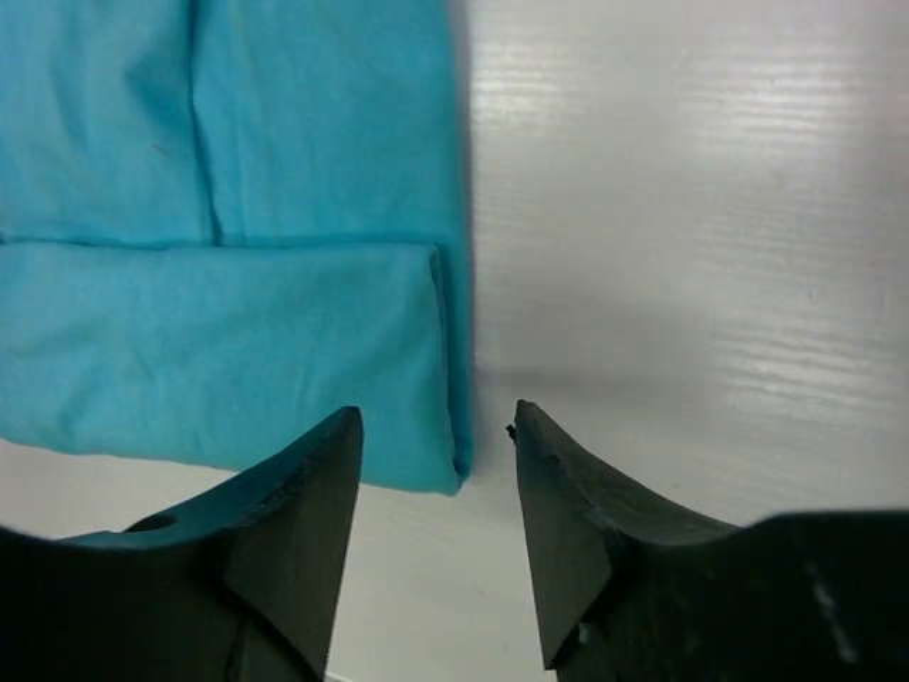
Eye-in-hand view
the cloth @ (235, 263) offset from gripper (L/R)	69 millimetres left.
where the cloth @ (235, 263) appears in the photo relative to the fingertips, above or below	Above.
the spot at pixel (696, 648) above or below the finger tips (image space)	Below.
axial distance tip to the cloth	61 millimetres.
